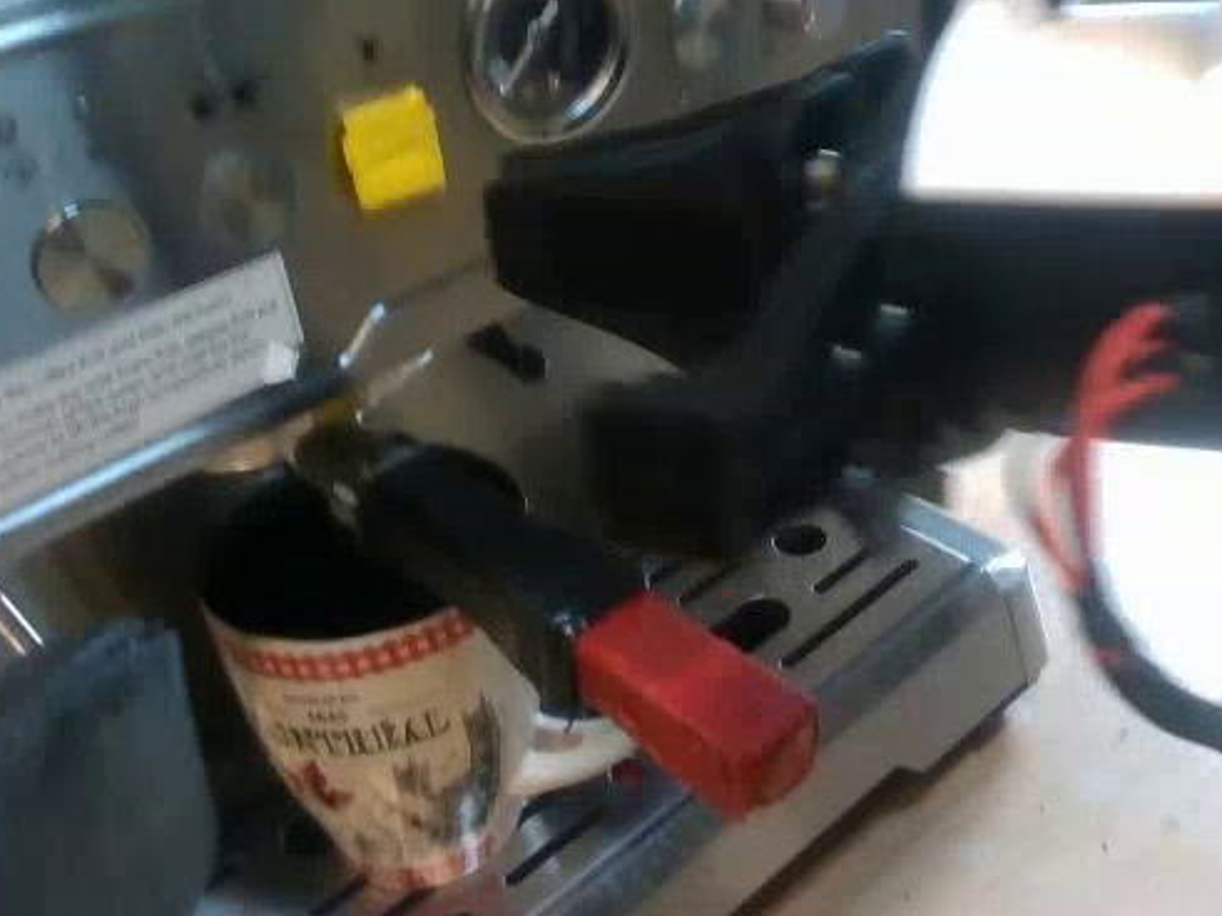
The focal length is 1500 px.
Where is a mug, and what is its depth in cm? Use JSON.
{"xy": [404, 730], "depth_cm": 36.2}
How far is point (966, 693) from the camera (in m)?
0.499
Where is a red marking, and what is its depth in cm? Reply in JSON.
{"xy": [725, 723], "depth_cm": 26.5}
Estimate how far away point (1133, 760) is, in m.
0.499
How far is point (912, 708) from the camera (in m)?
0.478
